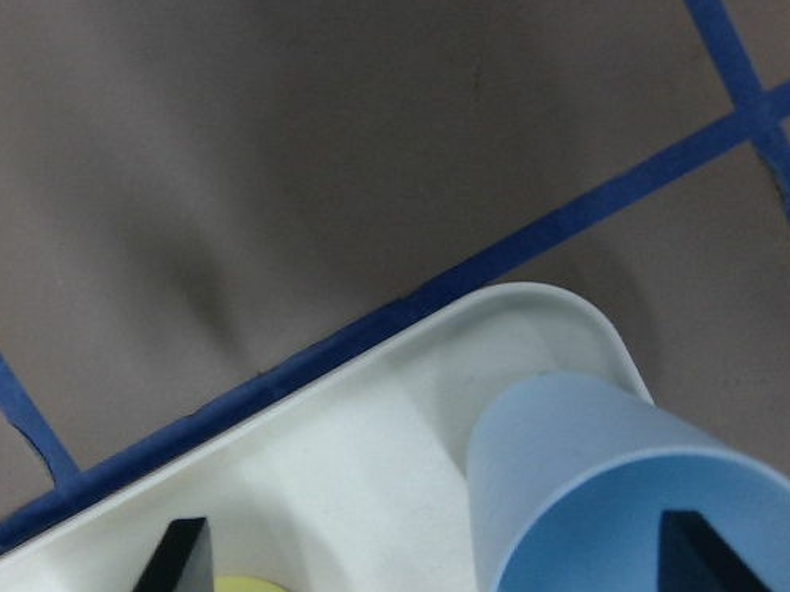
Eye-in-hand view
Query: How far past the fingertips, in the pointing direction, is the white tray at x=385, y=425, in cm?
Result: 7.2 cm
